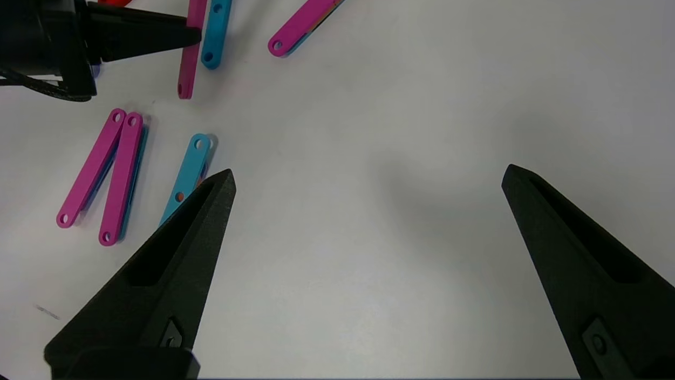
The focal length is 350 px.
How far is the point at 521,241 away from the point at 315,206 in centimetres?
15.6

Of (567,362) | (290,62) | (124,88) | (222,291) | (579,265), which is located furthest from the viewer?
(124,88)

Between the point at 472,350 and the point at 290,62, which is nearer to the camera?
the point at 472,350

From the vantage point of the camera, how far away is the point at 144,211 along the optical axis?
335 millimetres

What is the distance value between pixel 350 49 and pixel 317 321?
0.750ft

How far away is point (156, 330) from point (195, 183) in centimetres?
25.7

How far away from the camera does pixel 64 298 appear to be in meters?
0.34

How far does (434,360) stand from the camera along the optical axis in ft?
0.81

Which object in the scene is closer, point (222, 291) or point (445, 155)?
point (445, 155)

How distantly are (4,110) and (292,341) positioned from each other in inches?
16.84

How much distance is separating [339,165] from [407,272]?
101 millimetres

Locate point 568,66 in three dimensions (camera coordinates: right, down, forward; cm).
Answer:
(17.2, -9.2, 25.8)

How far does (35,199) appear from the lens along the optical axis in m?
0.38

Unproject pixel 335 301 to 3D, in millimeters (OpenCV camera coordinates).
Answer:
(-1, 87, 273)

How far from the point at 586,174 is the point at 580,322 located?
20.6cm

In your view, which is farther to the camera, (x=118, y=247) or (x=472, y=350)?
(x=118, y=247)

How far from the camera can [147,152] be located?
34.5cm

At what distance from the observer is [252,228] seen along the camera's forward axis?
0.991 feet

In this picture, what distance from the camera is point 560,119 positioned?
0.25 meters

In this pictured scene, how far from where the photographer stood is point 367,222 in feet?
0.91

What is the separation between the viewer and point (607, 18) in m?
0.26

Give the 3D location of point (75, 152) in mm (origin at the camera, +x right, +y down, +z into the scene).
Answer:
(-275, -40, 370)

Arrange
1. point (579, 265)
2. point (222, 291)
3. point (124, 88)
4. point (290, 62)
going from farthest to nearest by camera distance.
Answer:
point (124, 88) → point (290, 62) → point (222, 291) → point (579, 265)
